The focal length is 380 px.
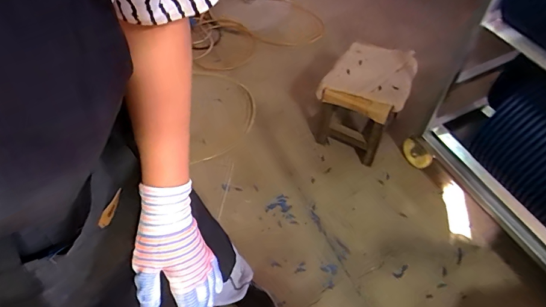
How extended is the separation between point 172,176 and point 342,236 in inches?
36.08

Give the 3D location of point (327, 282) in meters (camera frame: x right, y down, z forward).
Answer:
(0.167, 0.393, 1.154)

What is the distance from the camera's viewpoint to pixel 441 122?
1283mm

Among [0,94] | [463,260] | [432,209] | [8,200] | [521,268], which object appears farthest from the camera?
[432,209]

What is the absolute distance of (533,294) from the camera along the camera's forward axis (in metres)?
0.99

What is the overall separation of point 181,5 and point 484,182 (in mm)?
1098

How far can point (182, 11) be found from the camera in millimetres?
338

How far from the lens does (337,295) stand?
112.5 centimetres

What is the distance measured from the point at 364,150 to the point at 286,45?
77.0 cm

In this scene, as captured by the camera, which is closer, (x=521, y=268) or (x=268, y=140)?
(x=521, y=268)

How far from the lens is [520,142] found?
105.3 cm

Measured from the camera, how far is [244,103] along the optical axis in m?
1.62

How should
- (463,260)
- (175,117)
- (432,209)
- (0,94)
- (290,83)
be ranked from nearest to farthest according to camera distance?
(0,94)
(175,117)
(463,260)
(432,209)
(290,83)

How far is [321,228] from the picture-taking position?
49.38 inches

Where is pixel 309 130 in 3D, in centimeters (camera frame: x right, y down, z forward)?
(14.8, -9.4, 152.3)

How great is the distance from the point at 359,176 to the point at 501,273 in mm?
522

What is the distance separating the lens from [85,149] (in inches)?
10.06

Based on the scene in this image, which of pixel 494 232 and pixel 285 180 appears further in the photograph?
pixel 285 180

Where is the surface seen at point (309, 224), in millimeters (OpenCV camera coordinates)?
(121, 238, 1268)

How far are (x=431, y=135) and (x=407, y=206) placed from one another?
316mm

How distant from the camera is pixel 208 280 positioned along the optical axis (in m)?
0.44

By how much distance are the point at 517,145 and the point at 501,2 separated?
394 millimetres
